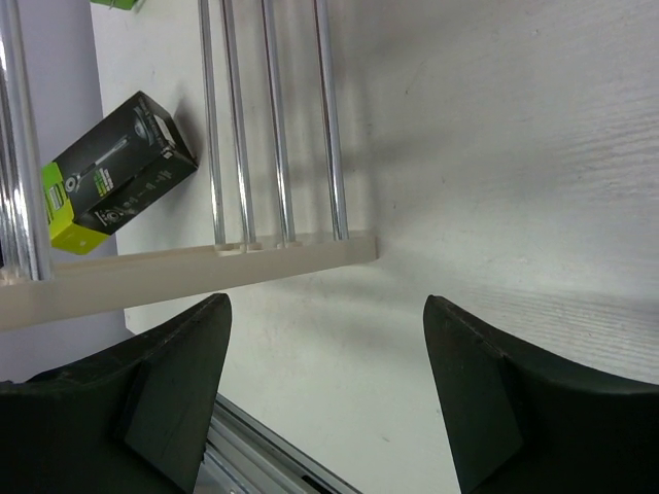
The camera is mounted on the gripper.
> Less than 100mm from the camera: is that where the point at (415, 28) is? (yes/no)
no
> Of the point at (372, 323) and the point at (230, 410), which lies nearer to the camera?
Going with the point at (372, 323).
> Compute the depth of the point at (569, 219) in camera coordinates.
It's about 180mm away.
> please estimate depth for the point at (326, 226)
Around 306mm.
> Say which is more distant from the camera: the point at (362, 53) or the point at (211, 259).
I think the point at (362, 53).
